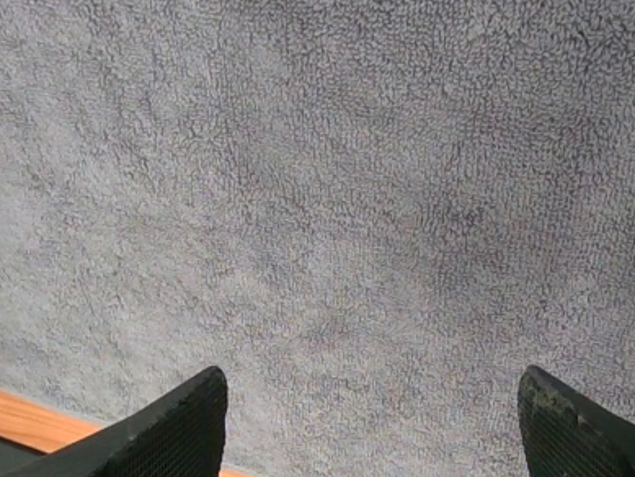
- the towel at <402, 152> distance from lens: 6.7in
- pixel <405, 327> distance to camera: 7.6in
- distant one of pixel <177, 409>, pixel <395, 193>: Pixel <395, 193>
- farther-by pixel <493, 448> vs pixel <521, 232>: 1.4in
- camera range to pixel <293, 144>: 7.2in
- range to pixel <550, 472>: 4.5in
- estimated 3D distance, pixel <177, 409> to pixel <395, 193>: 3.5in
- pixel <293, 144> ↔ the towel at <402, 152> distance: 1.2in
